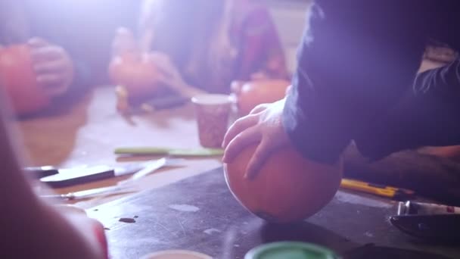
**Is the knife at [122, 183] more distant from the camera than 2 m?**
No

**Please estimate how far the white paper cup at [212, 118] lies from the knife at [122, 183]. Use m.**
0.25

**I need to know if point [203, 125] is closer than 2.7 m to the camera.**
Yes

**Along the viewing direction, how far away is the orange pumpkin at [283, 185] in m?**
1.09

